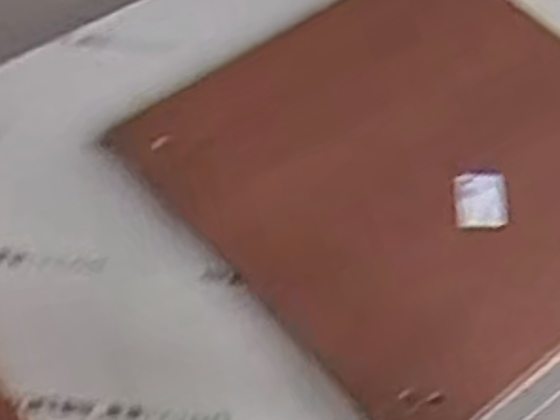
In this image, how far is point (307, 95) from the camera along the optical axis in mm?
1151

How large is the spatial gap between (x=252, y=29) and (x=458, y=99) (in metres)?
0.297

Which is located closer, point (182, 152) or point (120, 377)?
point (120, 377)

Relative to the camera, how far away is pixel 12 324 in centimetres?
100.1

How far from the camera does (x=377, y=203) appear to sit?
3.522 feet

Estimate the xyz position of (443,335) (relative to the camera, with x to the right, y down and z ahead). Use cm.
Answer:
(14.6, 11.3, 97.2)

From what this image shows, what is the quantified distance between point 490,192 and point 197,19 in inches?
17.18

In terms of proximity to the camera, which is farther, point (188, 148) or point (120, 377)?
point (188, 148)

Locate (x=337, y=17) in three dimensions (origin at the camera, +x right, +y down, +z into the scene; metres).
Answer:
(0.063, -0.212, 1.206)

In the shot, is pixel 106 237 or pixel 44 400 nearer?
pixel 44 400

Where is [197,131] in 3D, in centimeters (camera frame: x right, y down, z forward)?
(-8.2, -7.9, 112.0)

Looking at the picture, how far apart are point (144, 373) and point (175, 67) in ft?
1.394

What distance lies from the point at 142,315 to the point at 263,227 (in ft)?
0.462

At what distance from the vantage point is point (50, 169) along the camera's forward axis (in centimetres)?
114.7

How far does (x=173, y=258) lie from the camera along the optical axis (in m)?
1.040

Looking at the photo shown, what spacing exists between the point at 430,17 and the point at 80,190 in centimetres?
42.9

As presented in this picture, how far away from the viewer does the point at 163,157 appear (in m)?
1.109

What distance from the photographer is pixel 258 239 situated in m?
1.050

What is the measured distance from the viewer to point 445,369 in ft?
3.117

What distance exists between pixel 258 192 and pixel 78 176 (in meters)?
0.189

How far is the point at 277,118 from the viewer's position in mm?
1134
